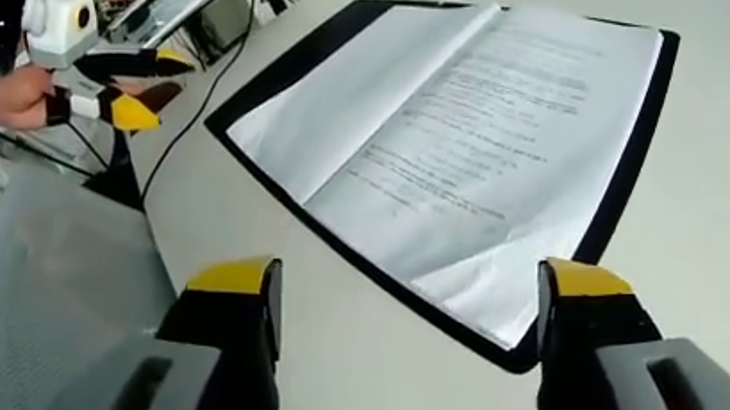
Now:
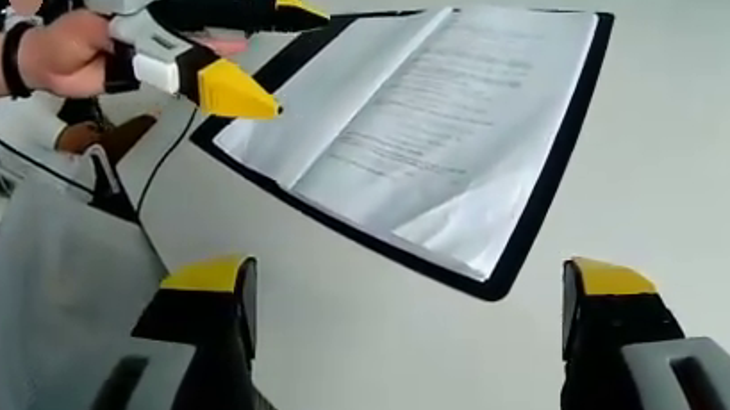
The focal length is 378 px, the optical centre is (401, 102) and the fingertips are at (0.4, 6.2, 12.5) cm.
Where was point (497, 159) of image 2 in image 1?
[543, 203]
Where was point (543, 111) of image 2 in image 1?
[600, 144]
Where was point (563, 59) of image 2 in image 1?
[624, 83]
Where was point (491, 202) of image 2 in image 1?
[532, 259]
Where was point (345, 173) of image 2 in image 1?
[365, 196]
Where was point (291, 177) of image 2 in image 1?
[305, 190]
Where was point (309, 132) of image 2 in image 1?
[328, 139]
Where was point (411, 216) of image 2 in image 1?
[436, 265]
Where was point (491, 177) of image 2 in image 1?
[534, 227]
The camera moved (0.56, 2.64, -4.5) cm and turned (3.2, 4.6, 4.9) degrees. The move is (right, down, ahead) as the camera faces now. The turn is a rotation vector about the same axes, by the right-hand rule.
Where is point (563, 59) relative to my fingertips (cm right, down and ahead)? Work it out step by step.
Same point in image 1: (624, 83)
Lens distortion: noticeable, but triangulation still works here
With the camera's turn undone = (624, 83) rotated by (-3.2, -4.6, -4.9) degrees = (583, 88)
Parallax in y = 88 − 59 = 29 px
Pixels from centre = 88 − 102 = -14 px
Depth = (focal length × move down − pixels from centre × move ahead) ÷ parallax = (378 × 2.64 − (-14) × (-4.5)) ÷ 29 = (997.92 − 63) ÷ 29 = 934.92 ÷ 29 = 32.2 cm
Right of the camera ≈ 14.7 cm
Down from the camera ≈ -4.0 cm
From the fingertips = (right, down, depth) − fingertips = (14.7, -4.0, 32.2) − (0.4, 6.2, 12.5) = (14.3, -10.2, 19.7) cm
Between the fingers? no
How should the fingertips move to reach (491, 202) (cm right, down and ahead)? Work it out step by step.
Same point in image 1: (532, 259)
Lens distortion: too large to triangulate
Estimated depth ≈ 22.7 cm
Right of the camera ≈ 5.6 cm
Down from the camera ≈ 6.3 cm
From the fingertips = (right, down, depth) − fingertips = (5.6, 6.3, 22.7) − (0.4, 6.2, 12.5) = (5.2, 0.1, 10.2) cm
Between the fingers? no
